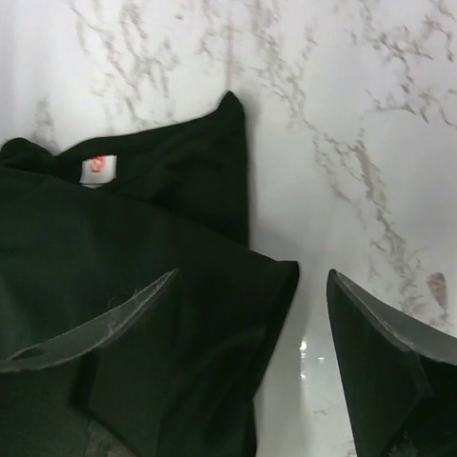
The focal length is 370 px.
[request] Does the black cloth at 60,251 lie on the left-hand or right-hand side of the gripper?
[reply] left
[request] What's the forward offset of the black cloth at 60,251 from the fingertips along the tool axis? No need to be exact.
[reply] approximately 5 cm
